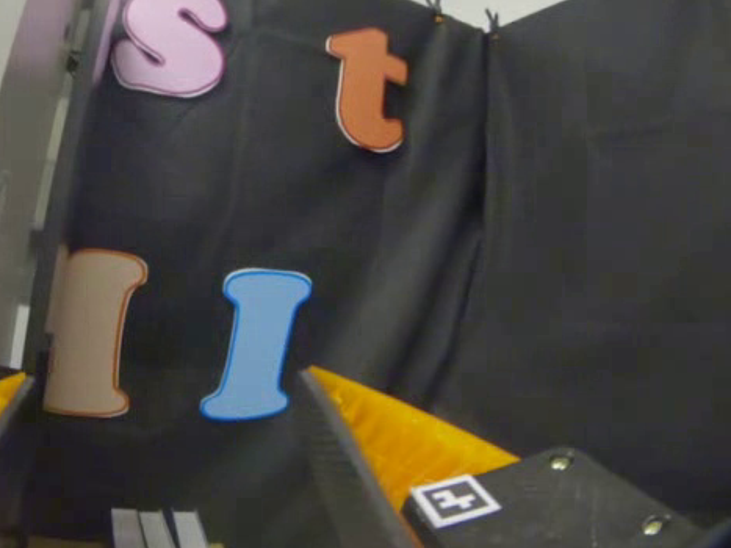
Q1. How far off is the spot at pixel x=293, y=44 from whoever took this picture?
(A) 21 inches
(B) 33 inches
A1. B

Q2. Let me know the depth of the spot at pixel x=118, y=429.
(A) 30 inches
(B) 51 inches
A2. A

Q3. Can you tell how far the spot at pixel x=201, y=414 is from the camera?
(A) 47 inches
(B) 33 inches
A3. B

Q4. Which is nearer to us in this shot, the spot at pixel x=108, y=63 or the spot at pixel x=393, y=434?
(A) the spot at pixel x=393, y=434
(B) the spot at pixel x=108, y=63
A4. A

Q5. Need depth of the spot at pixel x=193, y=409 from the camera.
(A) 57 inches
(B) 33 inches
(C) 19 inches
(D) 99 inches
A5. B

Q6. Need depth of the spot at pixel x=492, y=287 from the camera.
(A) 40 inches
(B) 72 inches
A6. A

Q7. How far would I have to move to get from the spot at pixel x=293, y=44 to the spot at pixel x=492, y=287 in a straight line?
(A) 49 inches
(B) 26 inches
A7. B

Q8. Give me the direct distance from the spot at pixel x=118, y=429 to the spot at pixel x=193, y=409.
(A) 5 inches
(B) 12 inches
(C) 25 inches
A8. A

